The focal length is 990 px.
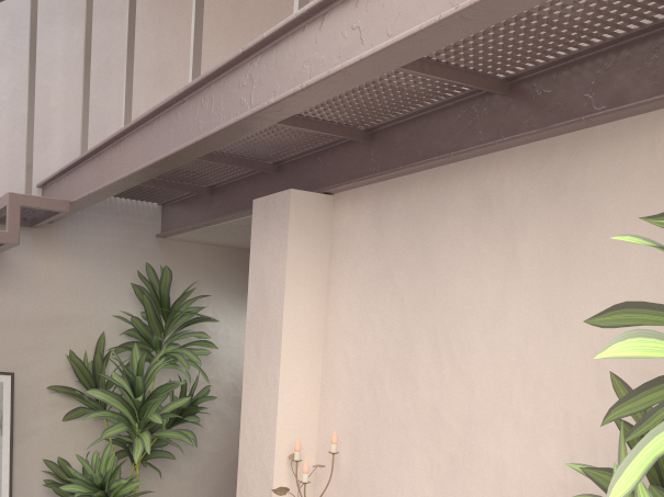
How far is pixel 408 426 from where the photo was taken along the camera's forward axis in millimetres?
3405

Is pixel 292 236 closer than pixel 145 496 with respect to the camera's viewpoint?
Yes

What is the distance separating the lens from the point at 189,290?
247 inches

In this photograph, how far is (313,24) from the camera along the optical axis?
2710mm

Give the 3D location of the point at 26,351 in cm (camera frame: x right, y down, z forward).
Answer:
(-175, 59, 581)

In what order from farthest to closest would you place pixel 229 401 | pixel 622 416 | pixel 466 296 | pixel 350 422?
pixel 229 401, pixel 350 422, pixel 466 296, pixel 622 416

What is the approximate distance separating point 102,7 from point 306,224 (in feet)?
8.87

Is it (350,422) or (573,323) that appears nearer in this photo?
(573,323)

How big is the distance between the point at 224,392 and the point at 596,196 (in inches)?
158

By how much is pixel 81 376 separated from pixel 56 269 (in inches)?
25.6

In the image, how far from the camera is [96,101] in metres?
6.12

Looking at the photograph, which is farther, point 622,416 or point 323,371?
point 323,371

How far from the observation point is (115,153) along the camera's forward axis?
445 cm

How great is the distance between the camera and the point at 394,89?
3318mm

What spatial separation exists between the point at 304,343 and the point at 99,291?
2.35 m

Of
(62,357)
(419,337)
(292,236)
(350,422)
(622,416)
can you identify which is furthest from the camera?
(62,357)

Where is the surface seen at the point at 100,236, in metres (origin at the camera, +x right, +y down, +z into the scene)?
(-1.35, -0.05, 6.06)

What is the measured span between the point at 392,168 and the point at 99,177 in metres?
1.60

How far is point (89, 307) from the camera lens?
19.7ft

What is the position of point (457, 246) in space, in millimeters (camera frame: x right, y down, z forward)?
(404, -4, 3280)

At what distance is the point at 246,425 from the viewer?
14.0 feet

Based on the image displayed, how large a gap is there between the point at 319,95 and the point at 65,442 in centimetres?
382

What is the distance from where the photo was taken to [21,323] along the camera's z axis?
5816 mm
